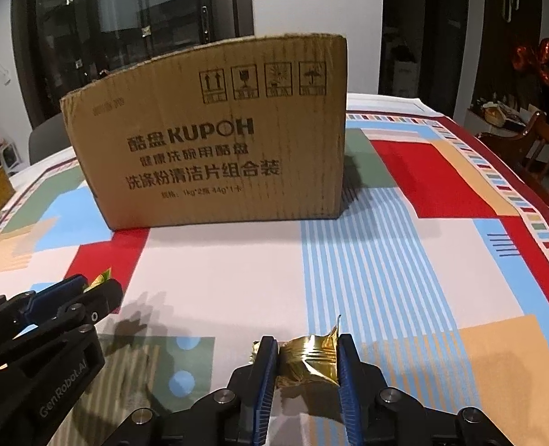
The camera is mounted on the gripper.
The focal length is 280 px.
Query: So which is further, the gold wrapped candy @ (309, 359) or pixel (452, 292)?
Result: pixel (452, 292)
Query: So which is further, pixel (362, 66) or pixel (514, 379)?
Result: pixel (362, 66)
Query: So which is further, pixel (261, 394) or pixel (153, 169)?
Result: pixel (153, 169)
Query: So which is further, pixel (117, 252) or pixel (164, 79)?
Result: pixel (117, 252)
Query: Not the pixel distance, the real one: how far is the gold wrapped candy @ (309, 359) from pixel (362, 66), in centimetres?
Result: 140.9
